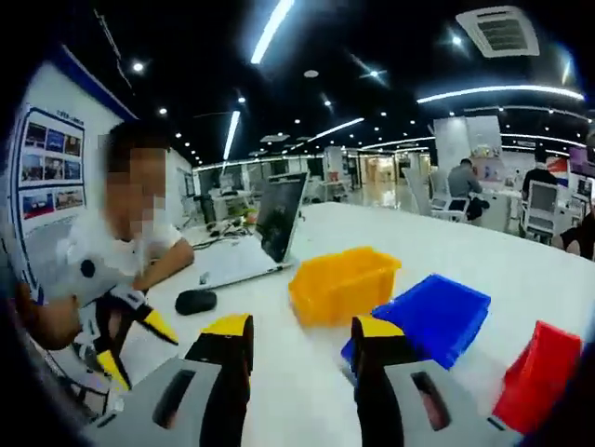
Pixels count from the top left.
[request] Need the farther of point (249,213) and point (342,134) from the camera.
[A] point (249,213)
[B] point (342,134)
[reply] B
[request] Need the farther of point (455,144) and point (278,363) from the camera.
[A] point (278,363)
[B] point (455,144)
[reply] B
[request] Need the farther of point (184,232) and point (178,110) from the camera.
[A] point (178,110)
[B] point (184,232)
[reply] A
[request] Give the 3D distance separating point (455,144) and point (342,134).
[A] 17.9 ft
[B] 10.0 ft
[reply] B
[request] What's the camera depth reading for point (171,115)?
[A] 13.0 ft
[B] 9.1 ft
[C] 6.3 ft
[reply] B
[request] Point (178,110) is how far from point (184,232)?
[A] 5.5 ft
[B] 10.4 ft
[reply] B
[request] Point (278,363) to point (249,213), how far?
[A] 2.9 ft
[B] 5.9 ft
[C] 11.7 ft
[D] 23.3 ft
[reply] A
